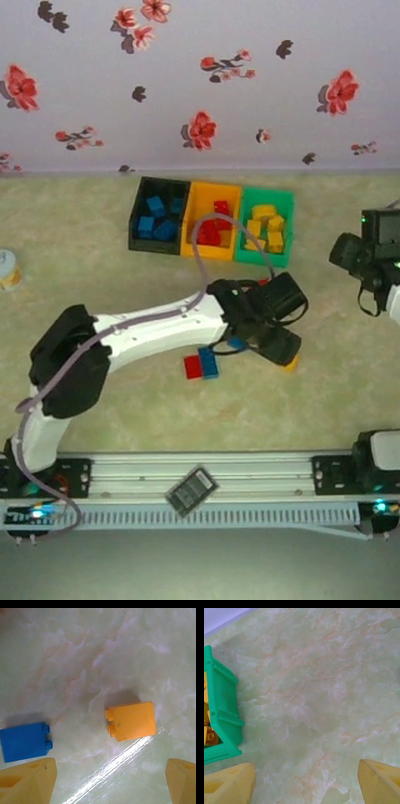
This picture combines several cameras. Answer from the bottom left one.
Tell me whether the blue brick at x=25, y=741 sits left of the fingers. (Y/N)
Y.
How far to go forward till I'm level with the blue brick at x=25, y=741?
About 4 cm.
